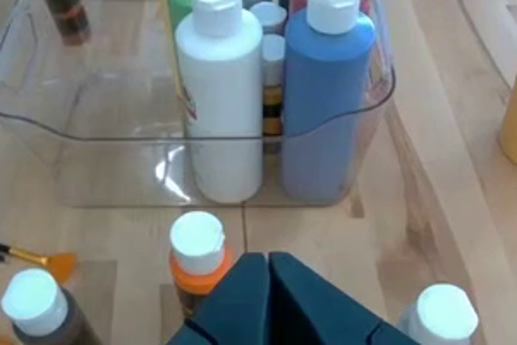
Which side edge of the image is the white cap located at (33, 301) not nearer to than the white-capped small paint bottle located at (438, 321), right or left?
Answer:
right
If you were aiming the camera, would you swing it right or left to put the white cap located at (33, 301) dead centre?
Answer:
left
Suppose the robot wants the white-capped small paint bottle located at (438, 321) to leave its view as fast as possible. Should it rotate the camera left or right?
Answer:
left
